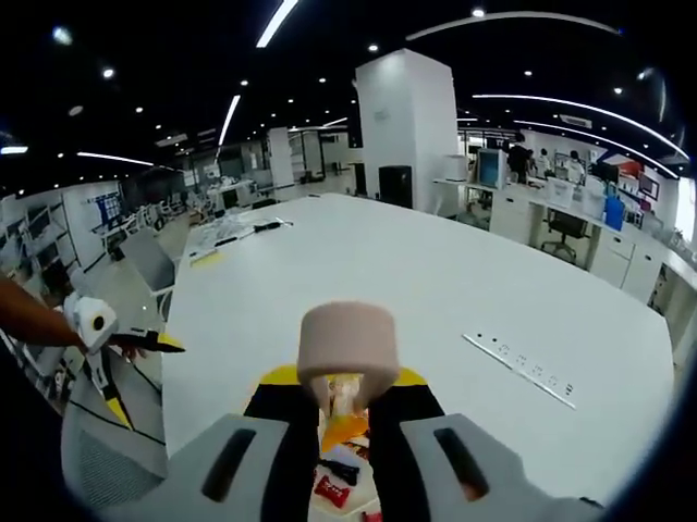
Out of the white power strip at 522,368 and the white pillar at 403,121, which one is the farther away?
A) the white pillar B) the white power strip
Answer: A)
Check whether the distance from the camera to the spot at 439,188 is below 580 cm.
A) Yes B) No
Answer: A)
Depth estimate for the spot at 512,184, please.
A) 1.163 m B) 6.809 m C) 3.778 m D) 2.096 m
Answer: D)
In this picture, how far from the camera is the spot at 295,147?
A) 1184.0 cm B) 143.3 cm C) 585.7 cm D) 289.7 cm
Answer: C)
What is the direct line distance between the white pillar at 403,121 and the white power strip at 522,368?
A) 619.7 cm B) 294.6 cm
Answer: B)
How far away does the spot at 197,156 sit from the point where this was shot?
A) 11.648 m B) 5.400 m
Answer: B)
